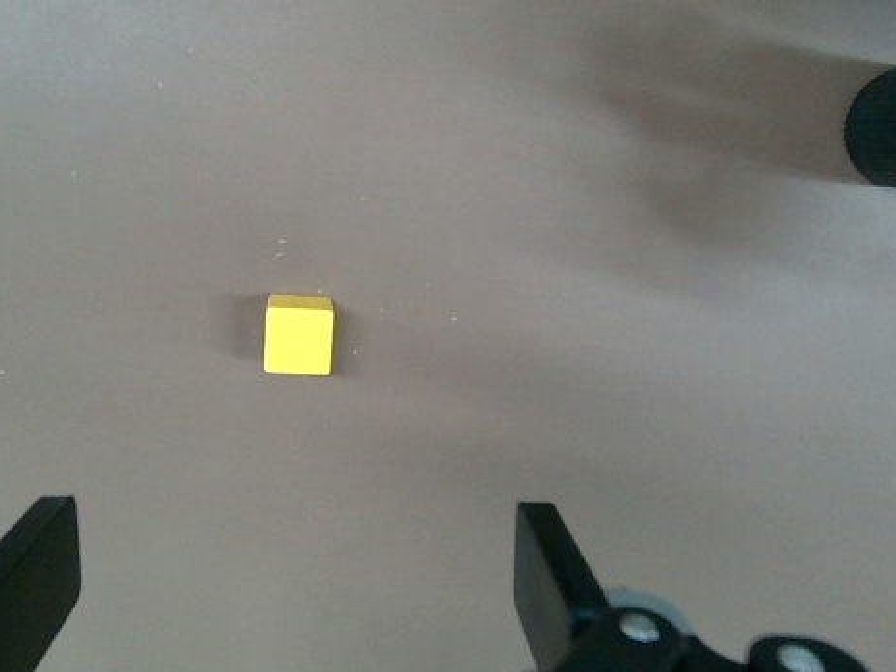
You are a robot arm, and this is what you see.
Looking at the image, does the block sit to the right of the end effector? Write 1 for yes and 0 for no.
0
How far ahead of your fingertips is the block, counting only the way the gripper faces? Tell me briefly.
Looks like 38.2 cm.
